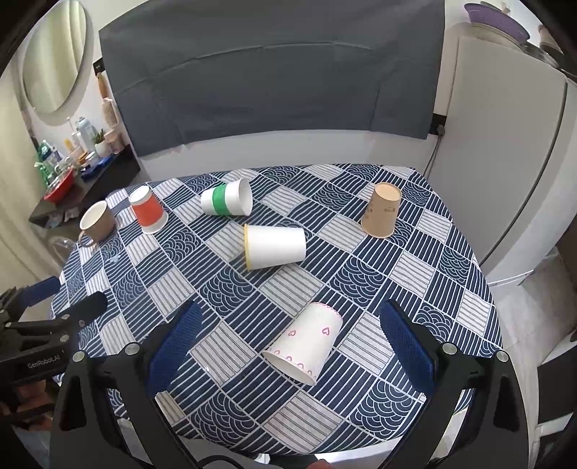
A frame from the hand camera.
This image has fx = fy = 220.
lens-to-point (119, 236) distance: 434 mm
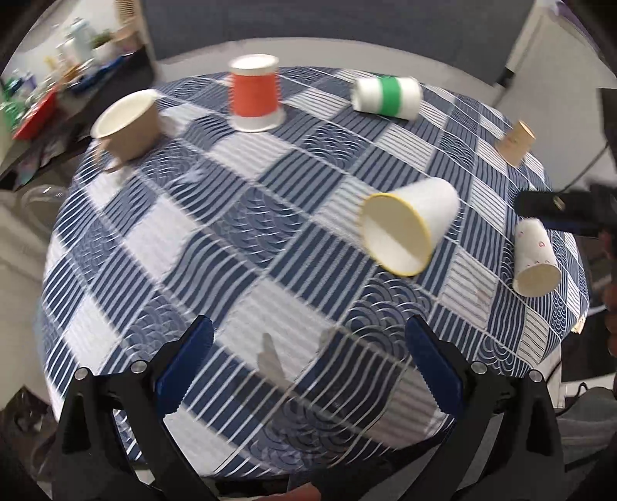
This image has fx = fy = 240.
lens-to-point (373, 453) distance: 151 mm
